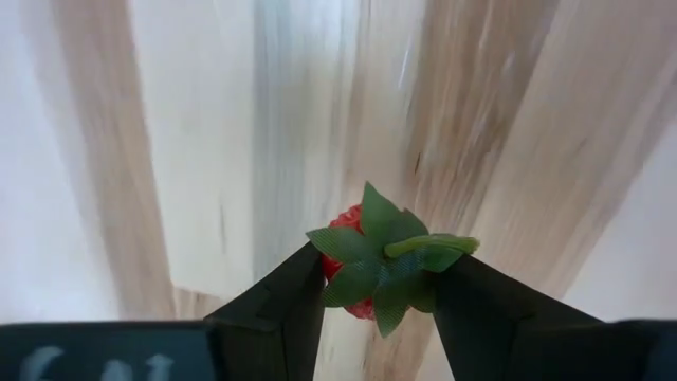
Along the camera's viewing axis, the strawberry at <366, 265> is 8.8 cm out.
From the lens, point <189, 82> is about 12.2 cm away.
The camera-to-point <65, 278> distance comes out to 18.7 cm.
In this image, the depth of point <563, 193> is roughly 11.9 cm.
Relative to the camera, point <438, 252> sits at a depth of 8.9 cm.
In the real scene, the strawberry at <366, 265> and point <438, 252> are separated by 1.9 cm, point to point.
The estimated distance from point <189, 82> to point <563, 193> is 13.8 cm.
